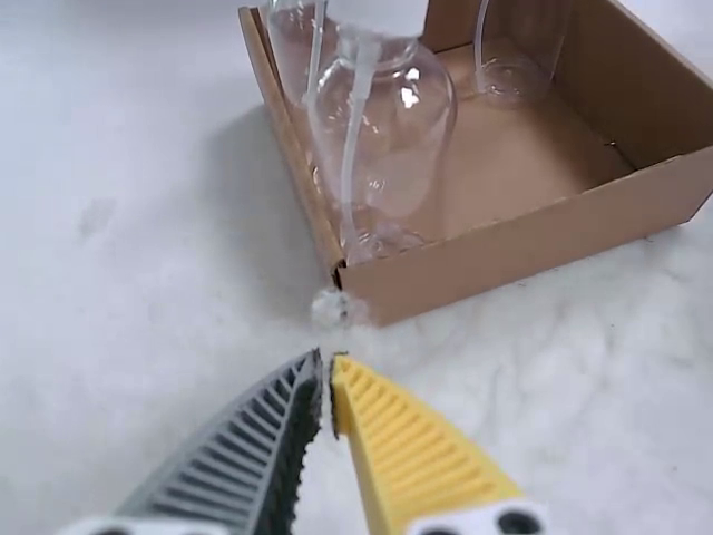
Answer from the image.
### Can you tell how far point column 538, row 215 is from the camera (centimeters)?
17.0

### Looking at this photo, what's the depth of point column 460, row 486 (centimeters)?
8.3

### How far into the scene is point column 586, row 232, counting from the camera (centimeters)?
19.3

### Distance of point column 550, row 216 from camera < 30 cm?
Yes.

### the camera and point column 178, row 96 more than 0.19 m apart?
Yes.

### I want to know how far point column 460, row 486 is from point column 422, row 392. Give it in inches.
3.9

